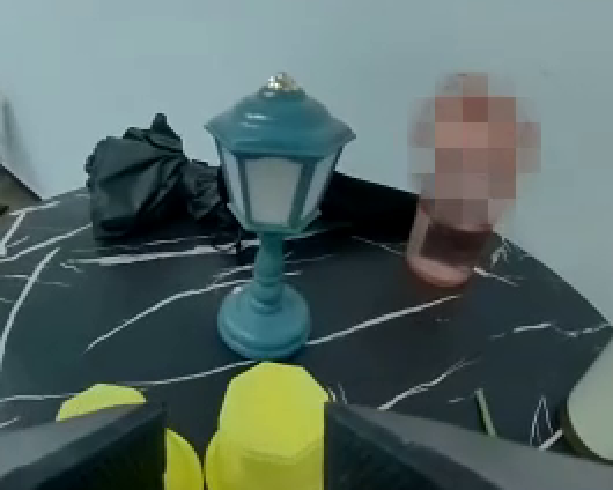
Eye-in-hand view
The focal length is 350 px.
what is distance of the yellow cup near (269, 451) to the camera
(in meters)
0.130
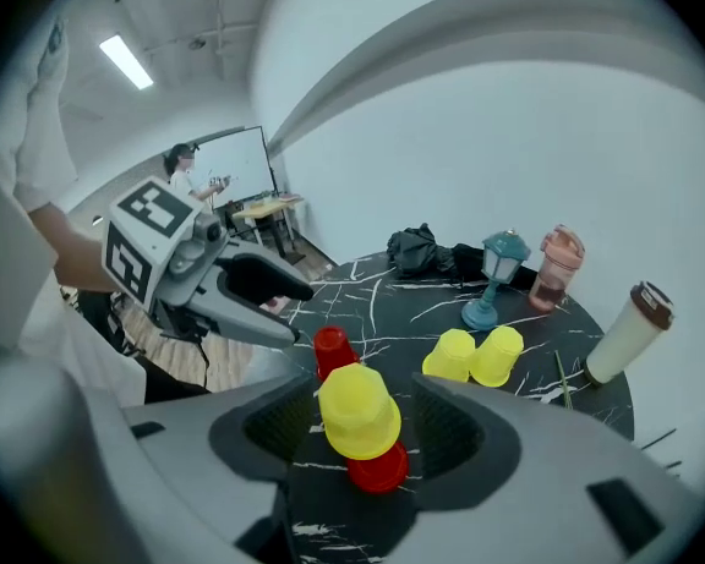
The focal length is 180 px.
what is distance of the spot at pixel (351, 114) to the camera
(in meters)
0.832
